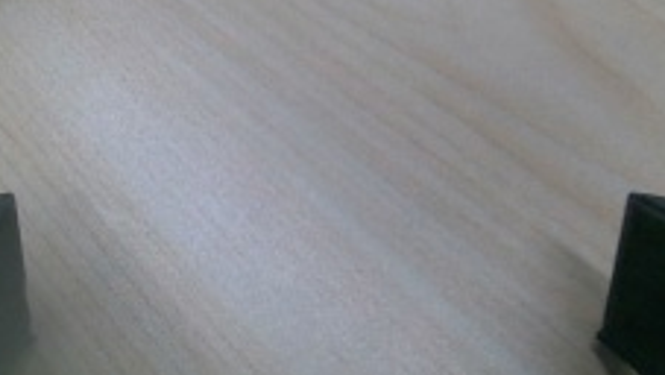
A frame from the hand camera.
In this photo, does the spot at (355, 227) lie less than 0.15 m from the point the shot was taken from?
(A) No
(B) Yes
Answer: (B) Yes
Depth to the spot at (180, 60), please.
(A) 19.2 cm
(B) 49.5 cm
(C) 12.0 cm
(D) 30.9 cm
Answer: (C) 12.0 cm
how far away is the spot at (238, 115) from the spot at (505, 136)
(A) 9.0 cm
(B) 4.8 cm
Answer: (B) 4.8 cm
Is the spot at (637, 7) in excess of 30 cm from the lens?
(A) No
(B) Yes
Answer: (A) No
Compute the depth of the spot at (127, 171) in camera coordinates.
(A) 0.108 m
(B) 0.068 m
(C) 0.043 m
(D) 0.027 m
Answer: (A) 0.108 m
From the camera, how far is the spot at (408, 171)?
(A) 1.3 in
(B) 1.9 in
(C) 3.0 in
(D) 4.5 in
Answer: (D) 4.5 in
